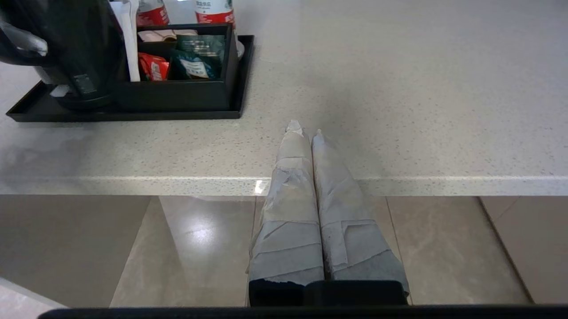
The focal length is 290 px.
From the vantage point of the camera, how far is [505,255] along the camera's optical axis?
3.948 feet

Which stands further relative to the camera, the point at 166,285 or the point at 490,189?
the point at 166,285

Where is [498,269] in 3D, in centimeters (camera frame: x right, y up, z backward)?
(87.8, -44.2, -116.9)

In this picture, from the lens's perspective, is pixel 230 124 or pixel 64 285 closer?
pixel 230 124

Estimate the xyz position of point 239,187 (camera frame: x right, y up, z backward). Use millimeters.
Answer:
(-54, -31, -344)

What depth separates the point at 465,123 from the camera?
37.0cm

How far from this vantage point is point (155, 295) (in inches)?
45.06

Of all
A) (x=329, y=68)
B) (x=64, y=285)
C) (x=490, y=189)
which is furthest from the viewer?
(x=64, y=285)

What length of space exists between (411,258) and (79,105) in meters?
1.245

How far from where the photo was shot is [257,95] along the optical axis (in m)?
0.436

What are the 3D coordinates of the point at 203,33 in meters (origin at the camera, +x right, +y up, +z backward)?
(-0.127, 0.200, -0.445)

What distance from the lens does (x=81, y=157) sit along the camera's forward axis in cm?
36.4

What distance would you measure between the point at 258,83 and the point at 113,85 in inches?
8.10

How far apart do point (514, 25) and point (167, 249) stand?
1358 millimetres

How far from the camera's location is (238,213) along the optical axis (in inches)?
52.51

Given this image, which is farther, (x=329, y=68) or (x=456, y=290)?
(x=456, y=290)

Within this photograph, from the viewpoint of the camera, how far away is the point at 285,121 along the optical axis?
0.395 meters

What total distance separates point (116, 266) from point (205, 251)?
13.94 inches

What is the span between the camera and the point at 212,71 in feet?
1.351

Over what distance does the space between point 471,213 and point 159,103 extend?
4.725ft

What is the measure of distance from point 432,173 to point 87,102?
461 mm

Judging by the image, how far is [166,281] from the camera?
1175mm

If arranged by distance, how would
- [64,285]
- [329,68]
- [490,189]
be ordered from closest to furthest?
[490,189] < [329,68] < [64,285]
